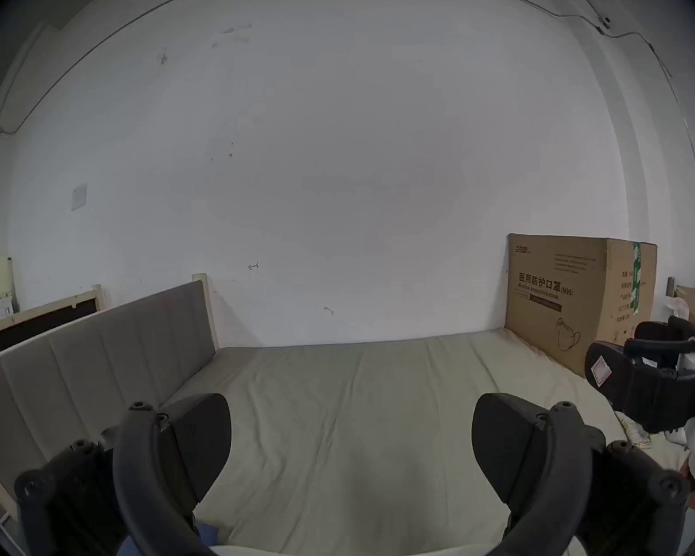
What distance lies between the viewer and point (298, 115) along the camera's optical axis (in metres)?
0.983

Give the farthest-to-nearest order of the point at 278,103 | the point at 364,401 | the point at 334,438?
the point at 278,103, the point at 364,401, the point at 334,438

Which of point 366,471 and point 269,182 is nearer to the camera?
point 366,471

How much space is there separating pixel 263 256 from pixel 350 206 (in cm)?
44.7

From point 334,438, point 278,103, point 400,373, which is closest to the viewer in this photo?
point 334,438

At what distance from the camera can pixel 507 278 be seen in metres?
1.121

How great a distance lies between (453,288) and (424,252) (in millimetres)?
231

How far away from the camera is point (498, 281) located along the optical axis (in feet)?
3.685

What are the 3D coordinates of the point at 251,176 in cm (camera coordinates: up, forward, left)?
(46.2, 102.4, 43.7)

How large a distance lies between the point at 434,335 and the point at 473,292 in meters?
0.290

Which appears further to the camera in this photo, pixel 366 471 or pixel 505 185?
pixel 505 185

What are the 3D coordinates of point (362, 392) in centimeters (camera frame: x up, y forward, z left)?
(-36.2, 73.1, -4.7)

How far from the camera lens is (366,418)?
0.602 meters

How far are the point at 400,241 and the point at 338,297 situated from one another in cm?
37.4

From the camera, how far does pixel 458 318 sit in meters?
1.143

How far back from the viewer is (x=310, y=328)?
3.717 feet

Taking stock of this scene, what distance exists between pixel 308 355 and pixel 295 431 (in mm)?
478

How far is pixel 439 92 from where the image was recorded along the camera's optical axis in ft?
3.178

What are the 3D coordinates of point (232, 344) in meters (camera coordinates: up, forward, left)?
(-0.331, 1.138, 0.578)

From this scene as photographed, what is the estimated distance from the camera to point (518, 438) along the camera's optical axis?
0.188 feet

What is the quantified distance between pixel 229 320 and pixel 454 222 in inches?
46.14

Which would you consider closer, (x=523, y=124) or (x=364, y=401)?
(x=364, y=401)

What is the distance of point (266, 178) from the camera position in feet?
3.371
